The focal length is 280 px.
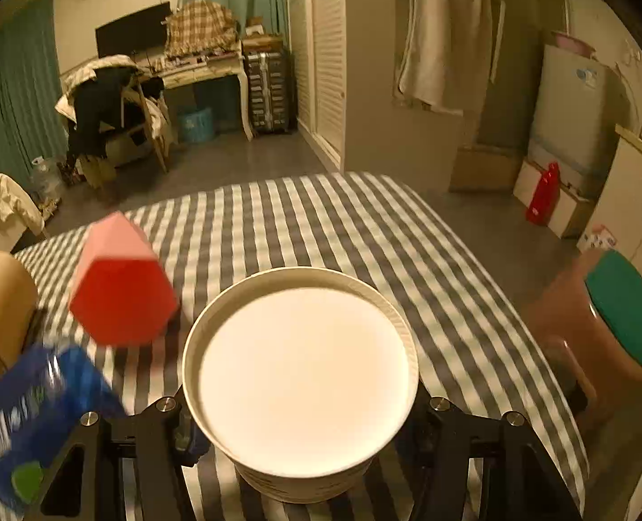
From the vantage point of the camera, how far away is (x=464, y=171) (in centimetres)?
134.5

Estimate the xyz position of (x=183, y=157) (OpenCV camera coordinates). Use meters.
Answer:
(-1.031, -0.813, 1.836)

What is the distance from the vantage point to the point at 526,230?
47.21 inches

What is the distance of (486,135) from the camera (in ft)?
4.05

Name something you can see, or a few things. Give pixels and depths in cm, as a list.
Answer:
- cup [303, 377]: 6.3 cm

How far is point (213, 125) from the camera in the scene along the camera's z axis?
209.1 cm

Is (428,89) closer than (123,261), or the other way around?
(123,261)

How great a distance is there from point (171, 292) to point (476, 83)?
1452 mm

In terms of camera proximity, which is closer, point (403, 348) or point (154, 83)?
point (403, 348)

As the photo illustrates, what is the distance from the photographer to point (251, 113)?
6.295 feet

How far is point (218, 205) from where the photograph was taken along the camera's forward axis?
0.26m

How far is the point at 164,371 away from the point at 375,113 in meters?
1.17

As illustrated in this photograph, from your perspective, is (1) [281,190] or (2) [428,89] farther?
(2) [428,89]

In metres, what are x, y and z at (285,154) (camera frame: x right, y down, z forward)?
(-0.228, -0.715, 1.750)

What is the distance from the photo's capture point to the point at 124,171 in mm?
1782

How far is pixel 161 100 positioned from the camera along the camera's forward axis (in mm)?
1464

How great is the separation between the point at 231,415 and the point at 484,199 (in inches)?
66.79
